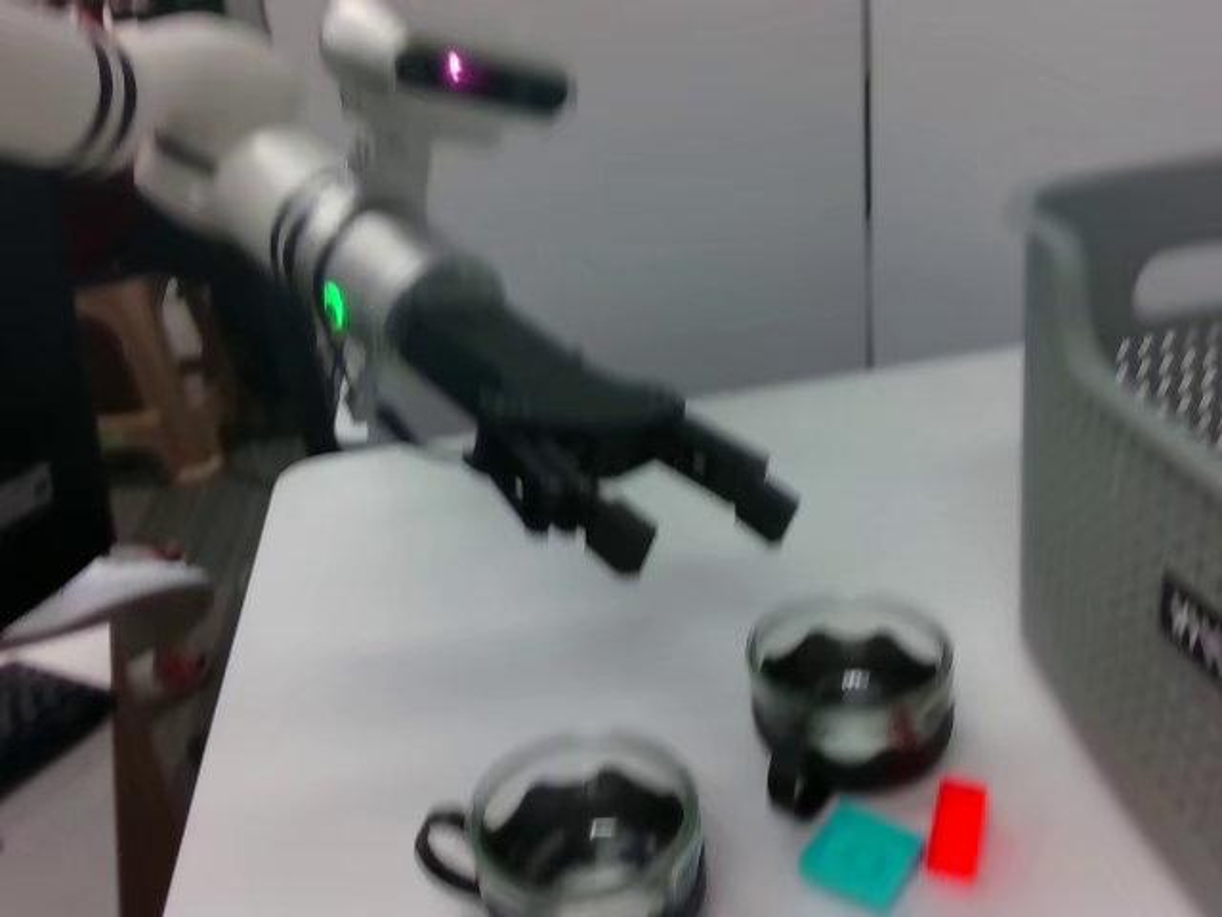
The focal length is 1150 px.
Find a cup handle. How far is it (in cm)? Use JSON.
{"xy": [799, 791], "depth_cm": 39.8}
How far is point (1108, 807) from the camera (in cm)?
40.0
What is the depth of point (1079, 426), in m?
0.385
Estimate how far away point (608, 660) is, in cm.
50.5
